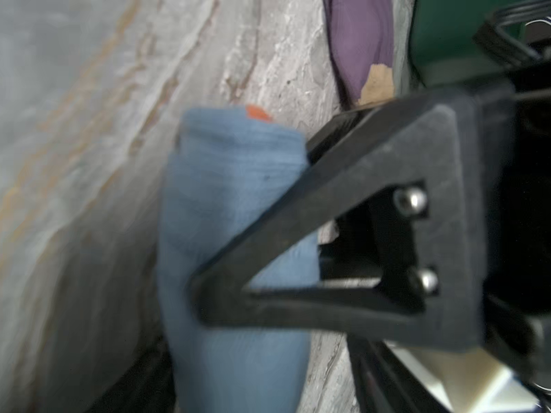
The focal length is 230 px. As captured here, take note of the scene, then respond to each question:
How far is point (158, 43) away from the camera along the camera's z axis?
71 millimetres

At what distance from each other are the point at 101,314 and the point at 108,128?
5.5cm

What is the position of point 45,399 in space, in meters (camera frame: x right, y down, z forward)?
(-0.067, 0.053, 0.066)

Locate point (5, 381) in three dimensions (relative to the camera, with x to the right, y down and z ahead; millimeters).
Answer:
(-71, 43, 59)

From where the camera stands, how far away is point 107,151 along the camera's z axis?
6.6 cm

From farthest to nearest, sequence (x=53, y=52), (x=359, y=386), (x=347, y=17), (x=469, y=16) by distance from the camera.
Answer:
(x=469, y=16), (x=347, y=17), (x=359, y=386), (x=53, y=52)

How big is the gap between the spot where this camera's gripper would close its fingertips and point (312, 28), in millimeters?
145

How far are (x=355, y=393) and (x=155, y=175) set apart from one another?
98mm

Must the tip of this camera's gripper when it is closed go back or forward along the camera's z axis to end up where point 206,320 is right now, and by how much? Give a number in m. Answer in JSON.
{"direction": "back", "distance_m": 0.028}

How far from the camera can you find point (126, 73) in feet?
0.22

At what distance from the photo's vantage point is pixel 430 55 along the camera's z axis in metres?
0.24

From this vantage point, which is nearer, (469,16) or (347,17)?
(347,17)

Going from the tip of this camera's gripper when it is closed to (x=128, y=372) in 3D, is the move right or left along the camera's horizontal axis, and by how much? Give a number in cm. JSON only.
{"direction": "left", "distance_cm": 3.7}

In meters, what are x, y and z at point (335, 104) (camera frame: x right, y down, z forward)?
(0.040, -0.065, 0.158)

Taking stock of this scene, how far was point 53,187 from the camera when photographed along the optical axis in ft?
0.19

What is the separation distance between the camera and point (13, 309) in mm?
57

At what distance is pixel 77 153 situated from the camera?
0.06 metres

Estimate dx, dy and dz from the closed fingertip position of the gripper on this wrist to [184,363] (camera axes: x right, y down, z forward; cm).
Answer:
(-2.3, -0.3, -2.4)

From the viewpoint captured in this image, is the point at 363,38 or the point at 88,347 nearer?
the point at 88,347

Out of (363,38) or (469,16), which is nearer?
(363,38)

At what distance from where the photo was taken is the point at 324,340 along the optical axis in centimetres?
21.5

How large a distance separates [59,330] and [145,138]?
2.31 inches

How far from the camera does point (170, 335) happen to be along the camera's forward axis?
0.07m

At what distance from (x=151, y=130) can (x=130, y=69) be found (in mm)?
17

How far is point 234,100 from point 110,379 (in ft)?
0.35

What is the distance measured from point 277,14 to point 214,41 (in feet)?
0.13

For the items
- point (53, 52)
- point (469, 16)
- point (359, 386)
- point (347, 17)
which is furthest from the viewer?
point (469, 16)
